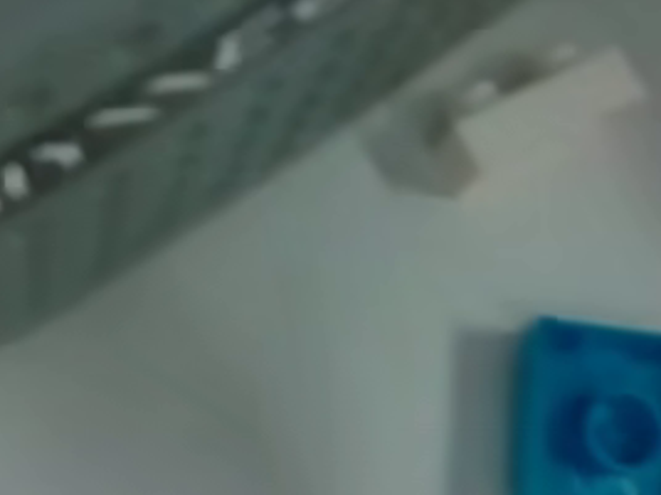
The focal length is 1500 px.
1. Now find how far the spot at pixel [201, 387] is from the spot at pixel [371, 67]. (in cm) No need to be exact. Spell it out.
six centimetres
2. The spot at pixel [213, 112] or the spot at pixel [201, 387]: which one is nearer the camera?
the spot at pixel [213, 112]
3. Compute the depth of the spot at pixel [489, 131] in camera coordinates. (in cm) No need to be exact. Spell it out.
twenty-four centimetres
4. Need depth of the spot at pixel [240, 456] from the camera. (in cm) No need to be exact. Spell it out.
twenty-four centimetres
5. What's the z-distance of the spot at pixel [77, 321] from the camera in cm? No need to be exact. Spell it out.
twenty-four centimetres
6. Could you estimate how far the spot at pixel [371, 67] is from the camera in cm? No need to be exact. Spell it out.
twenty-one centimetres
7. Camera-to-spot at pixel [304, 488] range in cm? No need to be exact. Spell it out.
twenty-four centimetres
